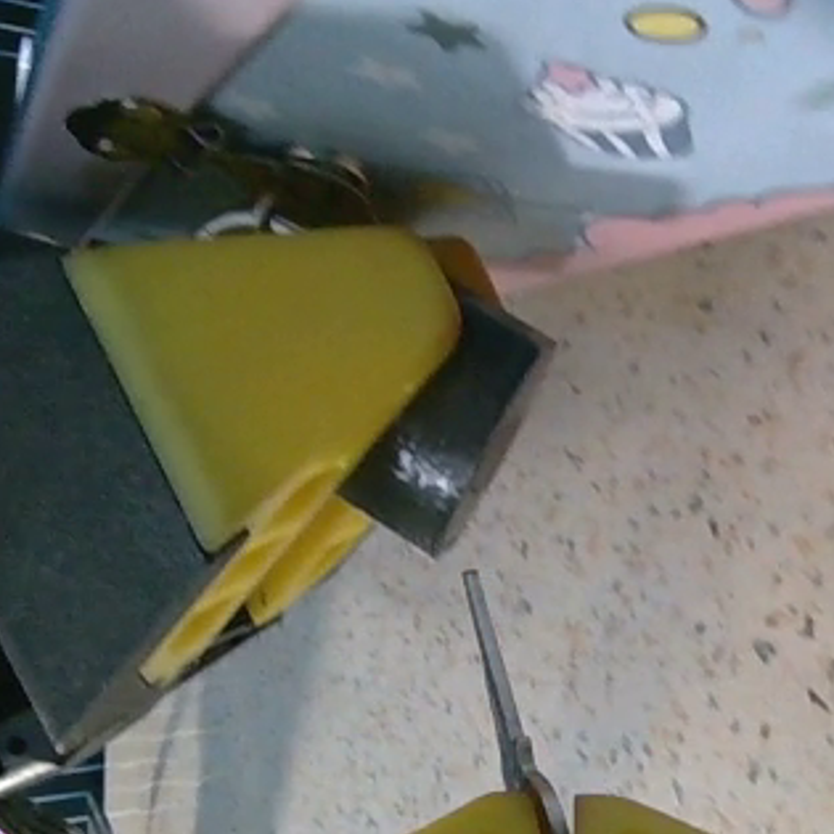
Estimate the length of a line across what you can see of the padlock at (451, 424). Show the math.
True size ≈ 3.2 cm
Endpoints: (390, 529), (515, 317)
Apparent size = √((515 − 390)² + (529 − 317)²) = 246 px
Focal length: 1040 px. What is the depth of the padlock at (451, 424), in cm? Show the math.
Distance = focal length × true size ÷ apparent size = 1040 × 3.2 ÷ 246 = 13.5 cm
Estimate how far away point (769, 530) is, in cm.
15.3
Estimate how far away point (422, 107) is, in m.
0.099
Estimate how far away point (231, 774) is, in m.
0.409
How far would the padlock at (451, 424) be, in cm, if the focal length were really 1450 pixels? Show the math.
Distance = focal length × true size ÷ apparent size = 1450 × 3.2 ÷ 246 = 18.9 cm
